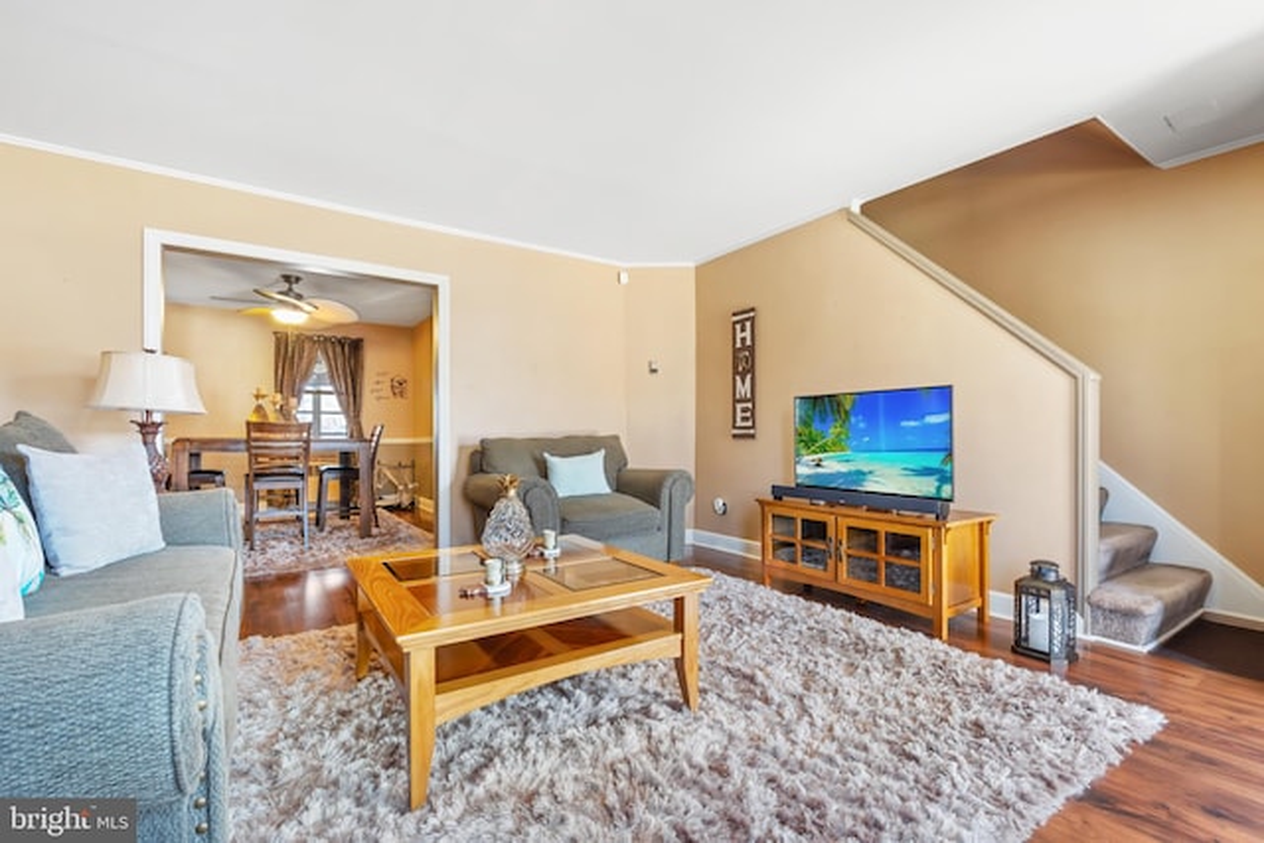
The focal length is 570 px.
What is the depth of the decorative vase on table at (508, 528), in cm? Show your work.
Edges: (509, 475), (516, 582)
Real size ≈ 36.9 cm
Size in the image = √((516 − 509)² + (582 − 475)²) = 107 px
Depth = focal length × real size ÷ size in the image = 570 × 36.9 ÷ 107 = 196.6 cm
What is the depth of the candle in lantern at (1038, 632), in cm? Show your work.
Edges: (1039, 612), (1040, 652)
Real size ≈ 16.2 cm
Size in the image = √((1040 − 1039)² + (652 − 612)²) = 40 px
Depth = focal length × real size ÷ size in the image = 570 × 16.2 ÷ 40 = 230.8 cm
